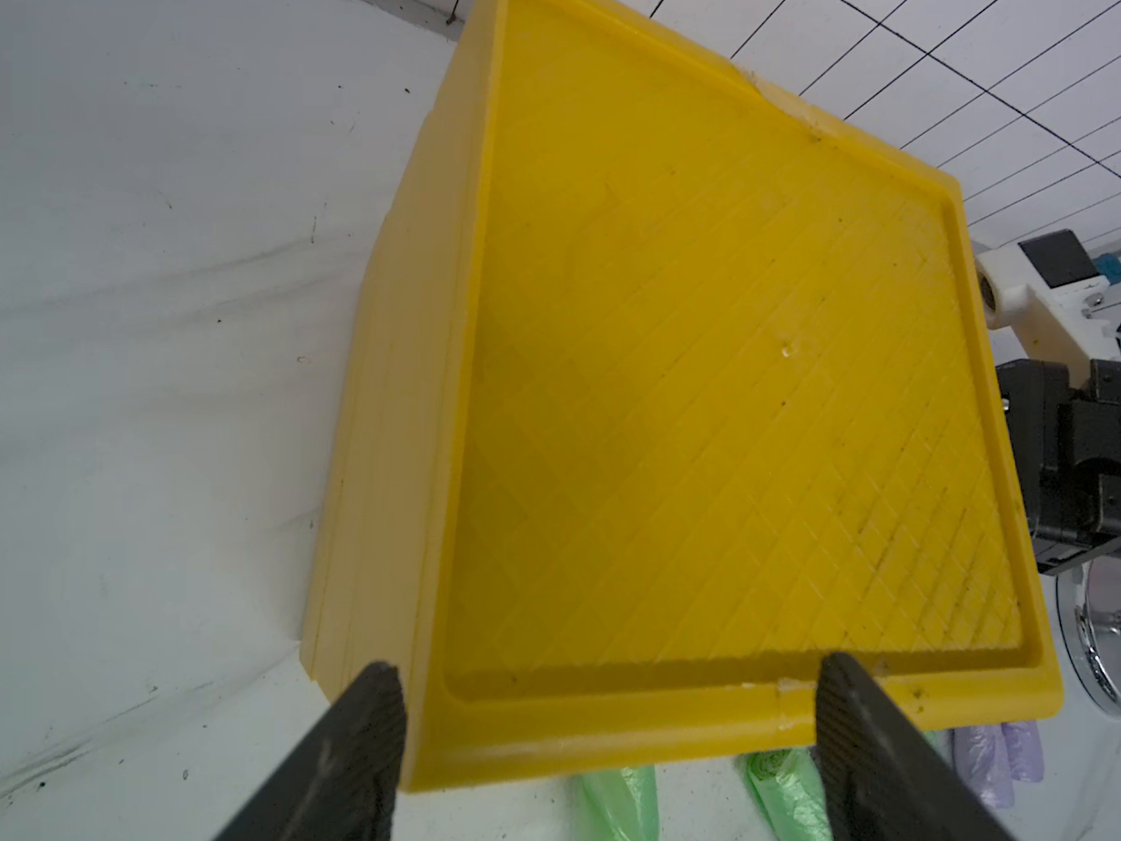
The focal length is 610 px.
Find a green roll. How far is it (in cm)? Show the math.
Location: (616, 795)
Endpoints: (575, 821), (658, 821)
Span in pixels = 658 - 575 = 83 px
True span: about 4.1 cm
Depth = focal length * true span / span in pixels = 610 * 4.1 / 83 = 30.1 cm
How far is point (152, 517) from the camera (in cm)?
27.0
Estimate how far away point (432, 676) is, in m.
0.11
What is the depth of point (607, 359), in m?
0.15
